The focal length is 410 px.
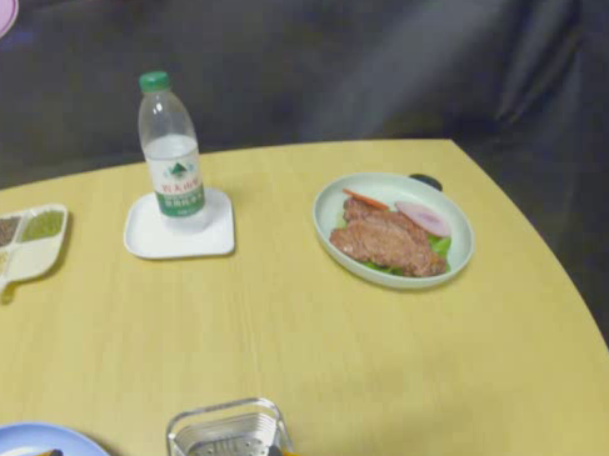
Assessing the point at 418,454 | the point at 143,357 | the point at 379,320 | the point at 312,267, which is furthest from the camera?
the point at 312,267

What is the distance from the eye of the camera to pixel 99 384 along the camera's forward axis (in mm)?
326

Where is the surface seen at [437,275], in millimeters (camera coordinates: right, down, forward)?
(156, 55, 456)

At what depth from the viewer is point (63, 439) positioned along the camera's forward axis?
25.3 cm

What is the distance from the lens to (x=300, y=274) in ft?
1.534

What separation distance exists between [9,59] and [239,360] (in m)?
0.654

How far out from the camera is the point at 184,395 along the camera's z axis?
329 millimetres

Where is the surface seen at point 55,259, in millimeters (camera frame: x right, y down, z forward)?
(-303, 36, 436)

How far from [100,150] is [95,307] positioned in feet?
1.324

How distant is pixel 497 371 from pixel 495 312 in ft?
0.294

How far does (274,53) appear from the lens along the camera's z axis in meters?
0.638

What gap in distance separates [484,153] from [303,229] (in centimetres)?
56.2

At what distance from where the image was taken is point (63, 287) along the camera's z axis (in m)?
0.422

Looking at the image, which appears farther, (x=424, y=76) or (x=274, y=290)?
(x=424, y=76)

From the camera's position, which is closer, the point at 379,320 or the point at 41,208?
the point at 379,320

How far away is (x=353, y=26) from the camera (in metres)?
0.629

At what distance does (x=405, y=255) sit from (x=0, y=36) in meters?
0.713

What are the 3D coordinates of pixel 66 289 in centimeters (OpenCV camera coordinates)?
(-27.9, 7.8, 42.0)

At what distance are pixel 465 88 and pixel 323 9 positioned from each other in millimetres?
322

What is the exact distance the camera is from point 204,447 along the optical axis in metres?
0.271

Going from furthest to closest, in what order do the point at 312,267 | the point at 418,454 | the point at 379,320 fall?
1. the point at 312,267
2. the point at 379,320
3. the point at 418,454

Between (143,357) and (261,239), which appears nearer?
(143,357)

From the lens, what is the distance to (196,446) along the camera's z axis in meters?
0.271
